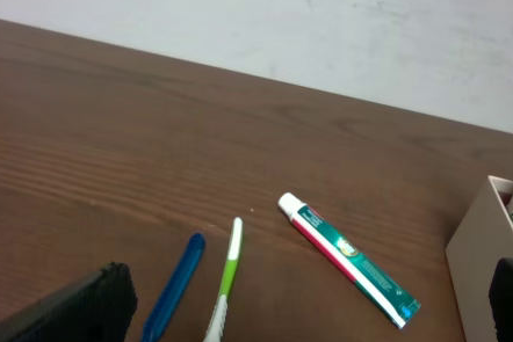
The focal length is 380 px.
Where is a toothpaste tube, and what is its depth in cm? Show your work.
Location: (391, 298)
Opposite edges: (284, 194), (410, 316)
Size in the image = √((410 − 284)² + (316 − 194)²) = 175 px
Real size ≈ 14.4 cm
Depth = focal length × real size / size in the image = 380 × 14.4 / 175 = 31.3 cm
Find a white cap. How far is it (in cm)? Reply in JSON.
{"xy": [289, 203], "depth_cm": 34.2}
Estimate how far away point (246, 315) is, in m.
0.262
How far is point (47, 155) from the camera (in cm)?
35.5
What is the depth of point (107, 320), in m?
0.083
